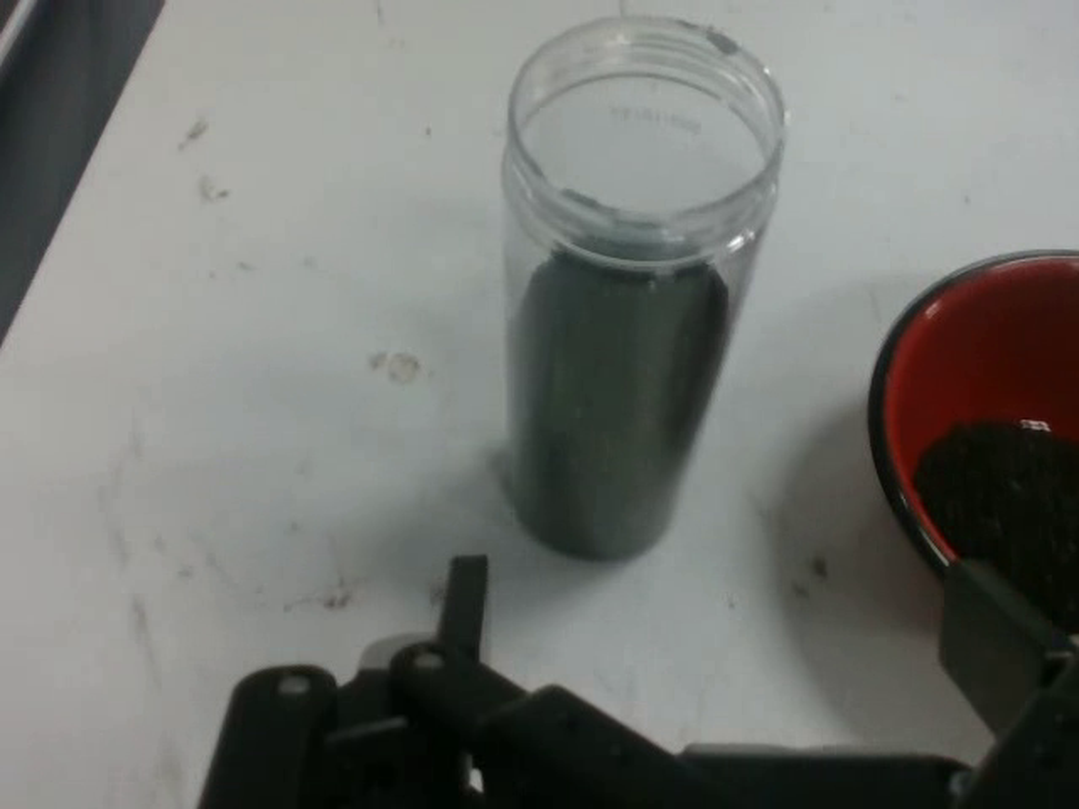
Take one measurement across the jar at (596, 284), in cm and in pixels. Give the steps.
Actual size ~ 5.9 cm
Endpoints: (504, 274), (742, 301)
Apparent size = sqrt((742 - 504)**2 + (301 - 274)**2) = 240 px
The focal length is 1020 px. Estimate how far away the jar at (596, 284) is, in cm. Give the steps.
Distance from the camera = focal length * actual size / apparent size = 1020 * 5.9 / 240 = 25.1 cm
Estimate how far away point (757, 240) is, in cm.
23.3
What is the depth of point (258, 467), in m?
0.38
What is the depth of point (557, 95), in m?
0.23
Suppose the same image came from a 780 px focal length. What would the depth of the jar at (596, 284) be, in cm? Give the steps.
Distance from the camera = focal length * actual size / apparent size = 780 * 5.9 / 240 = 19.2 cm
